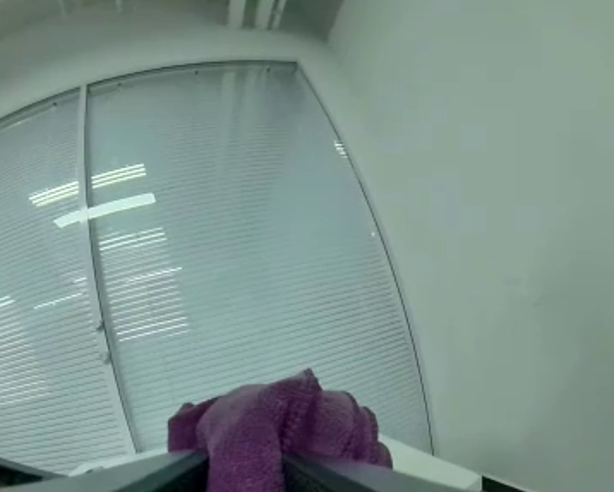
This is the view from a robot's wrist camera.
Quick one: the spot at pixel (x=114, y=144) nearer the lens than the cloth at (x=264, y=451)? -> no
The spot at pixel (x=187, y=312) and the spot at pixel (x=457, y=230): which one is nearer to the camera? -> spot at pixel (x=187, y=312)
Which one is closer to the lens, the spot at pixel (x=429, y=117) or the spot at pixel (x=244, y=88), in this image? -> spot at pixel (x=429, y=117)
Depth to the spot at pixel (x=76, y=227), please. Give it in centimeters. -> 71.0
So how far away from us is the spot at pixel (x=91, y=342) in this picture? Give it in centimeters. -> 59.1
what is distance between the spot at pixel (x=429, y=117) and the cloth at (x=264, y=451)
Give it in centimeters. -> 112.9
